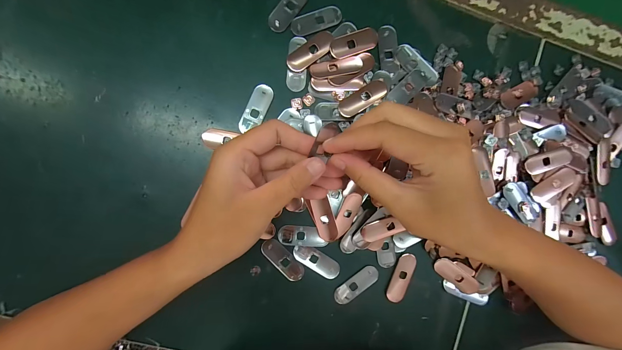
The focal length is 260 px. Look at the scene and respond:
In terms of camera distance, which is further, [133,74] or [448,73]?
[133,74]

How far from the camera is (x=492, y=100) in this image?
0.269 m

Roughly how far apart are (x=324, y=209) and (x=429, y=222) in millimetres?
101

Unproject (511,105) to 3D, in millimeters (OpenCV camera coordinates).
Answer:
(203, -70, 268)

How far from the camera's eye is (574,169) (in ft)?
0.880

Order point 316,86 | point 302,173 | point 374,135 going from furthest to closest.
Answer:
point 316,86, point 302,173, point 374,135

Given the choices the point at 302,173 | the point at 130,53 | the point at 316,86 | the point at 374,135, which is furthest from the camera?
the point at 130,53

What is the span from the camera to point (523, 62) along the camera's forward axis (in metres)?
0.278

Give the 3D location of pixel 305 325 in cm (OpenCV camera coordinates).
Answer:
(-0.6, 15.4, 27.0)

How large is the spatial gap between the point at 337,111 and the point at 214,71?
1.716 feet

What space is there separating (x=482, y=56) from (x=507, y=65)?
0.095 feet

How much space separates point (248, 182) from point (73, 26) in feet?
1.524

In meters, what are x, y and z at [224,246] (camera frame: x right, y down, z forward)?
(-0.057, 0.047, 0.174)

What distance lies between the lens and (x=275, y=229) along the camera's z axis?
25.2 cm

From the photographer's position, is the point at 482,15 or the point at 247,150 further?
the point at 482,15

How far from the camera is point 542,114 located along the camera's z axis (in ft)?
0.906

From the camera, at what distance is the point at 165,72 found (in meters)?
0.579

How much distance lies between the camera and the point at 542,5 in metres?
0.277

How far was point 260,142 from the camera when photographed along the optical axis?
18.2 centimetres

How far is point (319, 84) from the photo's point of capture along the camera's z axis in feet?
0.824

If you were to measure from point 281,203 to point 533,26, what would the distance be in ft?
1.070

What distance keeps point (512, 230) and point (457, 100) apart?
0.131 meters

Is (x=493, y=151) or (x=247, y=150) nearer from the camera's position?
(x=247, y=150)
